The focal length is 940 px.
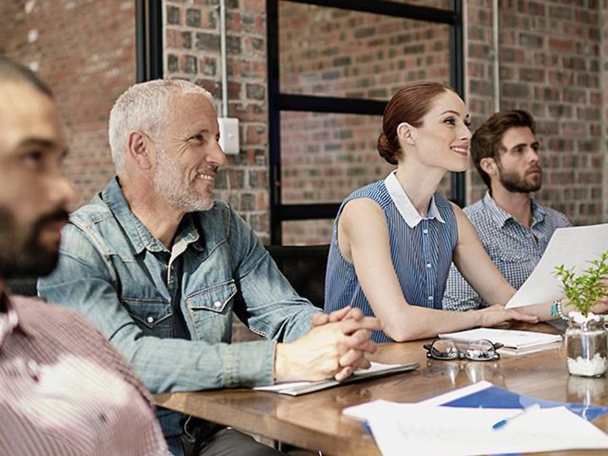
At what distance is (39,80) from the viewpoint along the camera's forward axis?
4.14 ft

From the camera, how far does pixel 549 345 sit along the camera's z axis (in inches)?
84.0

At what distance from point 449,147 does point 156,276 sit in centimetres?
118

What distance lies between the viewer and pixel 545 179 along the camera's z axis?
222 inches

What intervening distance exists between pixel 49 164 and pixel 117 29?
2964 mm

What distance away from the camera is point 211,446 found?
6.52 feet

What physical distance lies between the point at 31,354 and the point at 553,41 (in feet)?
16.2

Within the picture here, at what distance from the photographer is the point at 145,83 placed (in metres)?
2.24

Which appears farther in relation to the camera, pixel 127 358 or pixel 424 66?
pixel 424 66

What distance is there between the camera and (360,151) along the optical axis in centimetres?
485

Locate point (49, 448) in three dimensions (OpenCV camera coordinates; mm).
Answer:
(-317, 275, 1190)

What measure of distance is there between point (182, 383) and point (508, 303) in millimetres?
1060

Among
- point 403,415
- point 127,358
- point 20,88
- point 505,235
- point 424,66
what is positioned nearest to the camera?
point 20,88

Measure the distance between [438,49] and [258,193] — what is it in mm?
1540

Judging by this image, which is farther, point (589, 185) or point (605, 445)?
point (589, 185)

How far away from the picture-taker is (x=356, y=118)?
4868mm

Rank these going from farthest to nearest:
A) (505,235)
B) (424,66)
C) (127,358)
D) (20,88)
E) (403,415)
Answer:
(424,66), (505,235), (127,358), (403,415), (20,88)

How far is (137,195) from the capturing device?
2185 millimetres

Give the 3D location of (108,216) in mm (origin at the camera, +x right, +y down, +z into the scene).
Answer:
(-432, -25, 2104)

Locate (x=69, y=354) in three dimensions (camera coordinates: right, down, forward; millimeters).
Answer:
(-330, 179, 1341)

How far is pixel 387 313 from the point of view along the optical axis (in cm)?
237

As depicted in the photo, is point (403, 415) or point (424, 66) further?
point (424, 66)

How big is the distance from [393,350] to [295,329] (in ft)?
0.82
